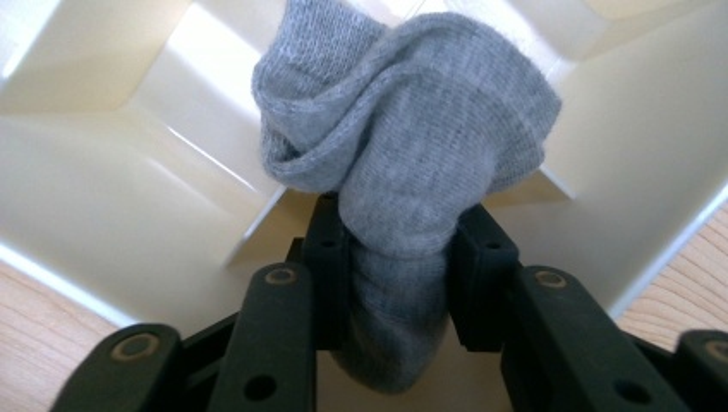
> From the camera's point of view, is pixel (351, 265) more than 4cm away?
Yes.
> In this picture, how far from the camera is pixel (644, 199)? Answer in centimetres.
It's 7.3cm away.
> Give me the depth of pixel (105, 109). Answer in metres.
I'd estimate 0.114m.
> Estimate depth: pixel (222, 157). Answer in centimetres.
Its depth is about 12.8cm.
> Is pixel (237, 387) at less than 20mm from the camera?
No.
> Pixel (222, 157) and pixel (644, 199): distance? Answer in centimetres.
~11.9cm
